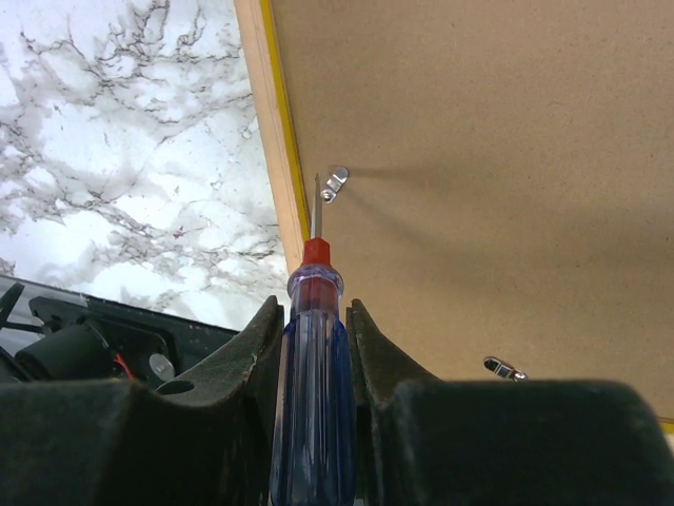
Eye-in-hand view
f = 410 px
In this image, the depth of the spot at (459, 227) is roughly 20.6 centimeters.
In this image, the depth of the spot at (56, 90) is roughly 30.7 centimeters.
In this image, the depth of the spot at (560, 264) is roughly 19.2 centimeters.
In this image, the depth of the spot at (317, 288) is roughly 13.4 centimeters.
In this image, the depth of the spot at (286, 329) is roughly 11.3 centimeters.
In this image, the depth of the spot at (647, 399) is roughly 19.7 centimeters.
